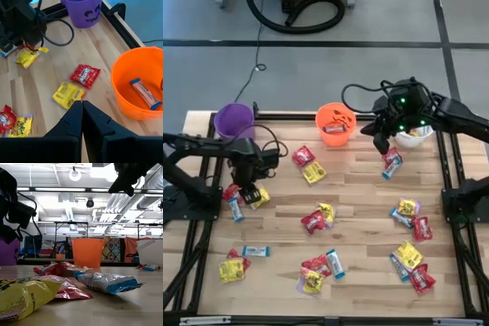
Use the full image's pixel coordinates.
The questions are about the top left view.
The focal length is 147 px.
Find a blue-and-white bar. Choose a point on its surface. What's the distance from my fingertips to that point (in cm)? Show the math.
Where the fingertips would meet: at (83, 106), depth ≈ 10.9 cm
Blue-and-white bar: at (144, 92), depth ≈ 36.0 cm
Ahead = object depth - fingertip depth = 36.0 - 10.9 = 25.1 cm
Right of the fingertips ≈ 17.4 cm
Down from the fingertips ≈ 0.8 cm
Straight-line distance = √(ahead² + right² + down²) = √(25.1² + 17.4² + 0.8²) = 30.6 cm
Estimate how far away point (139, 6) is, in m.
1.803
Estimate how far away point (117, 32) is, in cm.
51.2
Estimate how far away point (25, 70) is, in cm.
50.5
